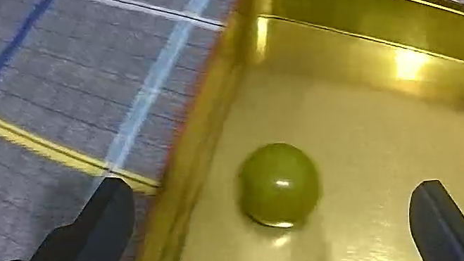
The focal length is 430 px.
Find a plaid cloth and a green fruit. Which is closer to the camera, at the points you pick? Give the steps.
Plaid cloth: at (23, 53), depth ≈ 24.1 cm
Green fruit: at (277, 181), depth ≈ 17.2 cm
Comparison: 17.2 < 24.1
Answer: green fruit
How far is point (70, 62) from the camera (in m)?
0.24
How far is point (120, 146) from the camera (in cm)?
21.1
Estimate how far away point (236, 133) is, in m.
0.22
